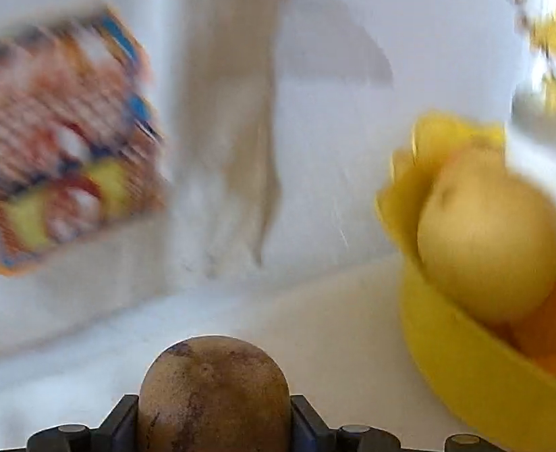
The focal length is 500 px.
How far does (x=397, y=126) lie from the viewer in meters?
0.279

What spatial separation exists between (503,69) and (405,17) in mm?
93

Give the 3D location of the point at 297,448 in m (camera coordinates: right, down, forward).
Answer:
(0.006, 0.051, 0.110)

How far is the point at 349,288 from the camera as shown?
31.2cm

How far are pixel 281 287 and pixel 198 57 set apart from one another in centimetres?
15.4

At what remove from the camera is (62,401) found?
0.233 m

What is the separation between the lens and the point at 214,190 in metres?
0.237

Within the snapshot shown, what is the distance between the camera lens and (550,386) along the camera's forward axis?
15.1 cm

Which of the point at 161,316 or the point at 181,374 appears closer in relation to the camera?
the point at 181,374

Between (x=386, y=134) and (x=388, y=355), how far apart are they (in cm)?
12.3

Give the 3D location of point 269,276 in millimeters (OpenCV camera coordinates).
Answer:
(-5, 29, 295)

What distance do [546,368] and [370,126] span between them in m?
0.152

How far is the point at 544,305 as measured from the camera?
0.605 ft

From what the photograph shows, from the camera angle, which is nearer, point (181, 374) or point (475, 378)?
point (181, 374)

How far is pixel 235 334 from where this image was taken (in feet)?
0.911

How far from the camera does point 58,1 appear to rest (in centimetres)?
15.4

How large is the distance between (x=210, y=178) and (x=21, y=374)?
0.472 ft

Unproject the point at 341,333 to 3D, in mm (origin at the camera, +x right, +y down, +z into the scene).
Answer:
(37, 61, 284)

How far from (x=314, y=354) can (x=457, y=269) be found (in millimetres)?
123

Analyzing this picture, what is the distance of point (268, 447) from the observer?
11.1 centimetres

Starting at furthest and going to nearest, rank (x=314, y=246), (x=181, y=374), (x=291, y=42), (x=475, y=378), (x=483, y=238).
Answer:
1. (x=314, y=246)
2. (x=291, y=42)
3. (x=475, y=378)
4. (x=483, y=238)
5. (x=181, y=374)

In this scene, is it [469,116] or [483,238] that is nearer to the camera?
[483,238]

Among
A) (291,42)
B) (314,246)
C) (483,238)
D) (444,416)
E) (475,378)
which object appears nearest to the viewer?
(483,238)
